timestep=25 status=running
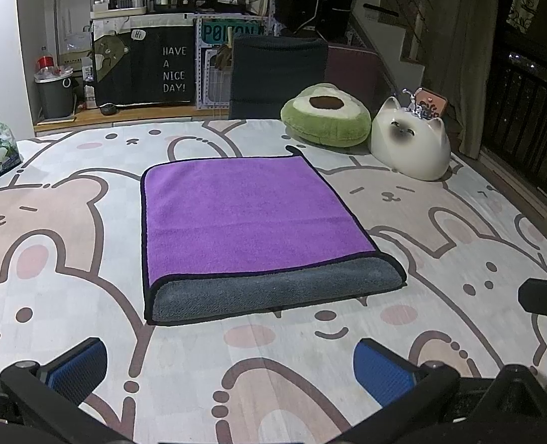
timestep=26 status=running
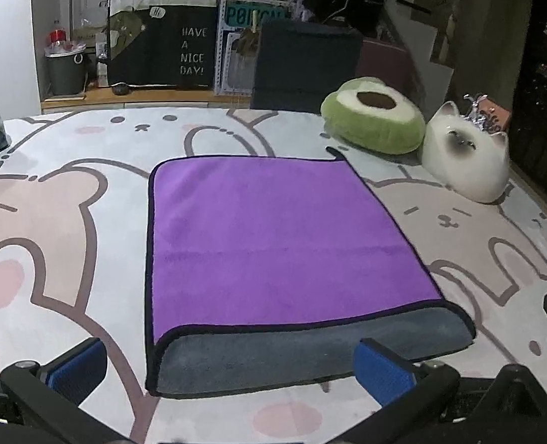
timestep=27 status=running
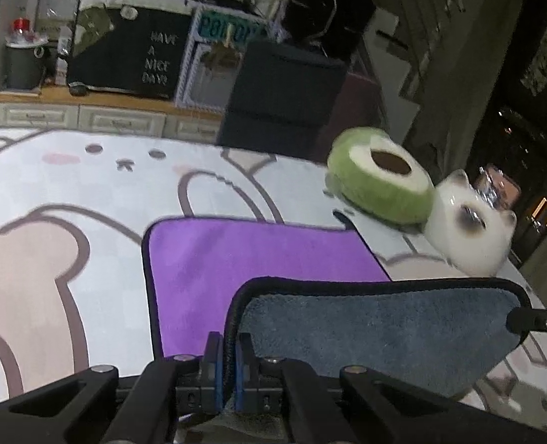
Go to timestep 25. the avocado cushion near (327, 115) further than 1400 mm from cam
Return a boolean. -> False
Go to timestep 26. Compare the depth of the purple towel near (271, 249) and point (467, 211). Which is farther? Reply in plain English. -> For the purple towel near (271, 249) versus point (467, 211), the deeper object is point (467, 211).
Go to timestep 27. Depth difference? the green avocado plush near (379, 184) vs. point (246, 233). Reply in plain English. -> The green avocado plush near (379, 184) is more remote from the camera than point (246, 233) by 104 mm.
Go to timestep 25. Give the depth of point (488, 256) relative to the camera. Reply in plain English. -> Point (488, 256) has a depth from the camera of 511 mm.
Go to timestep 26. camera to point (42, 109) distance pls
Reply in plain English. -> The estimated depth of point (42, 109) from the camera is 1816 mm.
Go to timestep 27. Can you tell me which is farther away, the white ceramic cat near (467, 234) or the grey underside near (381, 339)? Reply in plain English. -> Looking at the white ceramic cat near (467, 234) and the grey underside near (381, 339), the one further back is the white ceramic cat.
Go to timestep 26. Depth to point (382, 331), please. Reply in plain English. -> The depth at point (382, 331) is 300 mm.
